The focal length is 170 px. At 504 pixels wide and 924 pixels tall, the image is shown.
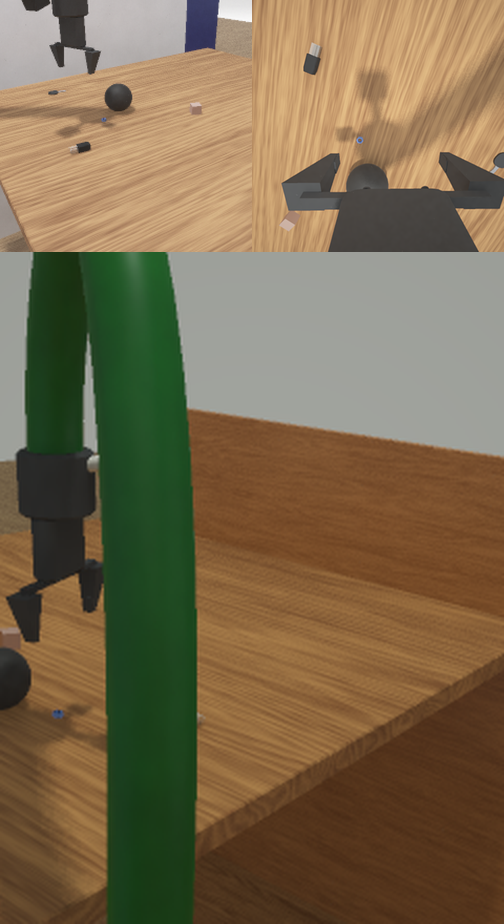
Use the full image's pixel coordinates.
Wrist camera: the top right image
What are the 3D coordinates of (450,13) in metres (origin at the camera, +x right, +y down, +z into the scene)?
(0.095, -0.147, 0.215)

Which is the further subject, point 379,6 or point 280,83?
point 280,83

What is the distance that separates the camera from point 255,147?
281mm

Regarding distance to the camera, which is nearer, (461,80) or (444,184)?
(461,80)

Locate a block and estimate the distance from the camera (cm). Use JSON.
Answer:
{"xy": [289, 220], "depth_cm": 30.4}

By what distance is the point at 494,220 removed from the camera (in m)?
0.322

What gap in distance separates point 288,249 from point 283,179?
17.9 cm

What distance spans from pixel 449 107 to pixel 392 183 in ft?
0.537

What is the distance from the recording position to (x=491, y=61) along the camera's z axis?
0.763 ft

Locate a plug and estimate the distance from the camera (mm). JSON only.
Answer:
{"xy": [312, 59], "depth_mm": 223}

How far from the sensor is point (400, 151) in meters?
0.279

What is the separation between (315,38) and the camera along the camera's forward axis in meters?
0.227

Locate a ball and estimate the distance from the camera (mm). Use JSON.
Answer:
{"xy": [366, 178], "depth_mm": 234}

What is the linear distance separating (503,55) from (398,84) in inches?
5.88

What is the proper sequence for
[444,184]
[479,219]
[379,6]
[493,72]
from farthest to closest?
[479,219] > [444,184] > [493,72] > [379,6]

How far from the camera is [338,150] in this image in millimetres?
280

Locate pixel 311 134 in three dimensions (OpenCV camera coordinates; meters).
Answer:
(-0.110, 0.013, 0.271)

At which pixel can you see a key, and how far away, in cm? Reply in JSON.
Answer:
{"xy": [498, 162], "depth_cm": 27.8}

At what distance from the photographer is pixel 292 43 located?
230 millimetres

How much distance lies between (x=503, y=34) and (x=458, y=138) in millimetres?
155

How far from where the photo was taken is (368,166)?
251mm

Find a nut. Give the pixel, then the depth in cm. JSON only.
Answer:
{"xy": [359, 141], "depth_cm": 27.1}
